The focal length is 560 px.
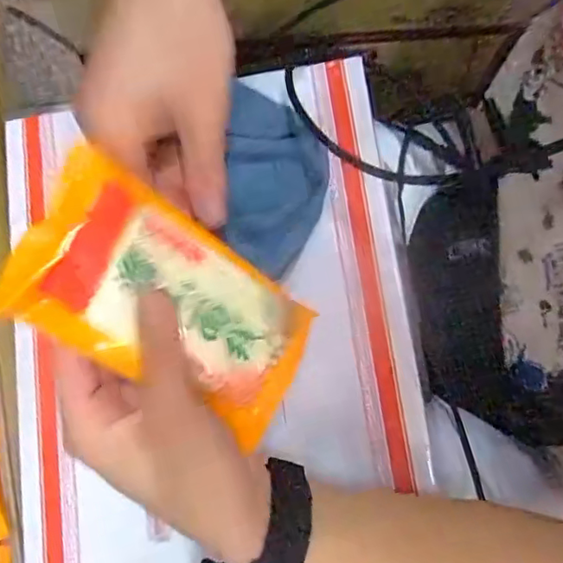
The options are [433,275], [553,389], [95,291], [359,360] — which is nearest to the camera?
[95,291]

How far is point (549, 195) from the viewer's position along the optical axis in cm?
32.6

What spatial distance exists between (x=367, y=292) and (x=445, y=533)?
0.17 m

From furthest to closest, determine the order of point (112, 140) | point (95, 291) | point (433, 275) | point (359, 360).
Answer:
point (433, 275) > point (359, 360) > point (112, 140) > point (95, 291)

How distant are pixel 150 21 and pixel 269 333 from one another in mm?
162

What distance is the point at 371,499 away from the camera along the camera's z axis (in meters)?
0.32

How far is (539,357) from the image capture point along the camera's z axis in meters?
0.35

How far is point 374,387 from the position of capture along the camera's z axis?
368 mm

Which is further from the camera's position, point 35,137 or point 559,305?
point 35,137

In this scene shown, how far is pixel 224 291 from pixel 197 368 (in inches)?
1.60

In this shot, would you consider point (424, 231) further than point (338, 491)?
Yes

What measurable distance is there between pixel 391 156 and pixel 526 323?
177 millimetres

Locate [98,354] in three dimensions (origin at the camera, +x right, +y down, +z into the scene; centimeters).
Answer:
(-8.6, 3.4, 26.4)

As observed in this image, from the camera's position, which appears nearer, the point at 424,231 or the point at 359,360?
the point at 359,360

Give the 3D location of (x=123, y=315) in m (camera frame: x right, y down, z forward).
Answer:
(-0.073, 0.016, 0.259)

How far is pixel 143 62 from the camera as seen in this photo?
283mm

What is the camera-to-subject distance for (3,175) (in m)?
0.46

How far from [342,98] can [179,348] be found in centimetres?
24.9

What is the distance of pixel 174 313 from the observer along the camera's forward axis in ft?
0.89

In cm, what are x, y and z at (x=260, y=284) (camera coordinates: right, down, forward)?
(-1.1, 0.2, 29.1)

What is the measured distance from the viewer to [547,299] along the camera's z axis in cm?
34.6

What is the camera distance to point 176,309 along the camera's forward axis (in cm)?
27.1

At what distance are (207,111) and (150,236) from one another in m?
0.08
